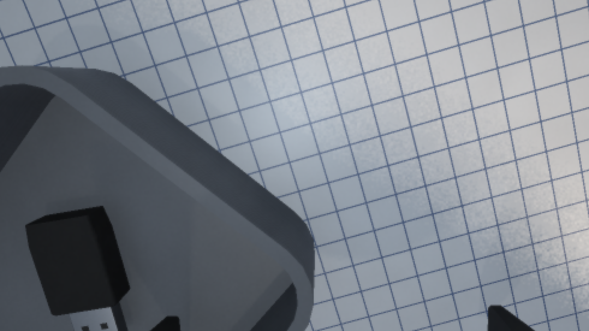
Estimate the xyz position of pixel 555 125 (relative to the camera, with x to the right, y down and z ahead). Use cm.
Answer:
(7.2, -1.1, 10.8)

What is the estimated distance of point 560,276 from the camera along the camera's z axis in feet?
0.38

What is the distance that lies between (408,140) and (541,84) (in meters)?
0.04

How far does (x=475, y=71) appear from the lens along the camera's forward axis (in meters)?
0.11

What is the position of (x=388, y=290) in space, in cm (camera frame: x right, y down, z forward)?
(2.8, 3.7, 12.1)

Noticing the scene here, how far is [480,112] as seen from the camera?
109 mm

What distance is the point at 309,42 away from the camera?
108 mm

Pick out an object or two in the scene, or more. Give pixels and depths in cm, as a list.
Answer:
- plug (82, 272): 11.2 cm
- tray (153, 222): 11.8 cm

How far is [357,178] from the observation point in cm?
11.5

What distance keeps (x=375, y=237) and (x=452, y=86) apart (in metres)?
0.05

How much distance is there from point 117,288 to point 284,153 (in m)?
0.06

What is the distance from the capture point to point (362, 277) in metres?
0.12

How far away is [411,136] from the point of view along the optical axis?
0.11 m

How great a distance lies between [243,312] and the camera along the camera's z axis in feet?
0.40
